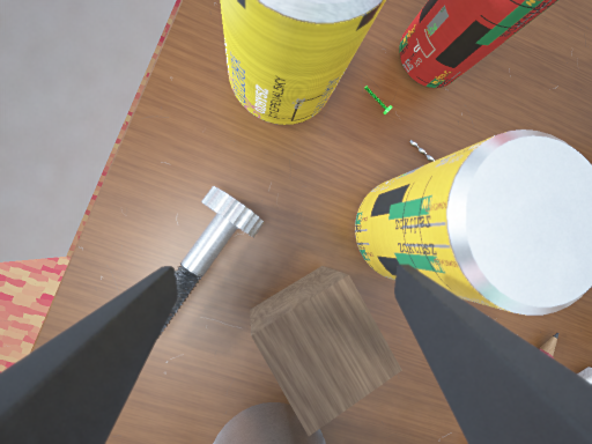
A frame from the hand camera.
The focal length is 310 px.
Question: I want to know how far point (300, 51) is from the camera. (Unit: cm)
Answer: 13.0

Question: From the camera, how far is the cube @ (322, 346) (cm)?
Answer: 15.5

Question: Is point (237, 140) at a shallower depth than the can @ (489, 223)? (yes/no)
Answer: No.

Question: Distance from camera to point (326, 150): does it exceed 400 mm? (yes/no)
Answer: No.

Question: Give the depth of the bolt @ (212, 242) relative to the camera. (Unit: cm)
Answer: 17.9

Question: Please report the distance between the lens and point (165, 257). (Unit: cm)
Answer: 20.0

